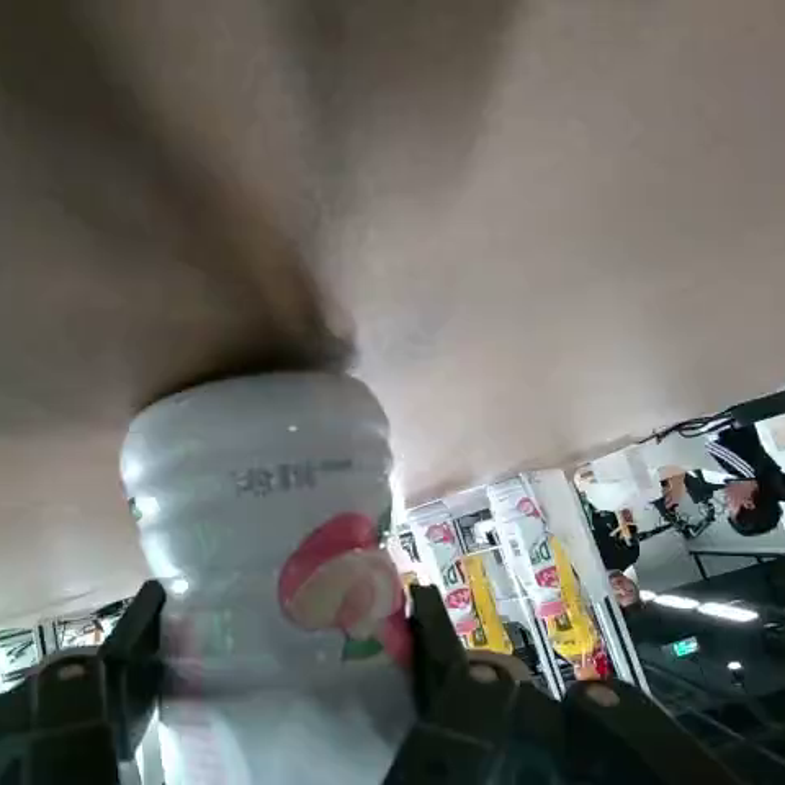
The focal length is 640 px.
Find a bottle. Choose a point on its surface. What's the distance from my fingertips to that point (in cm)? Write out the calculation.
Where the fingertips would meet: at (294, 607), depth ≈ 15.6 cm
Bottle: at (257, 475), depth ≈ 11.3 cm
Ahead = object depth - fingertip depth = 11.3 - 15.6 = -4.3 cm
Right of the fingertips ≈ -0.4 cm
Down from the fingertips ≈ -3.8 cm
Distance = √(ahead² + right² + down²) = √((-4.3)² + (-0.4)² + (-3.8)²) = 5.8 cm
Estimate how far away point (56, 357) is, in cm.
10.4
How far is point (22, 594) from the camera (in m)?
0.544
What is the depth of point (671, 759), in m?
0.084
